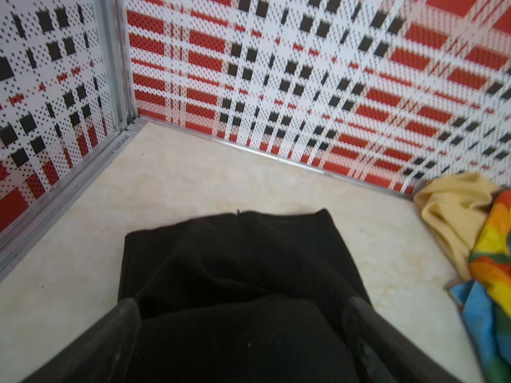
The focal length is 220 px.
[request] Given the gripper's current pointing direction, how far ahead of the fingertips is the large plain matte black cloth at (238, 259)? Reply in plain English.
[reply] 6.4 in forward.
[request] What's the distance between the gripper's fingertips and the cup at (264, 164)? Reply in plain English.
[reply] The camera can't see the cup from here.
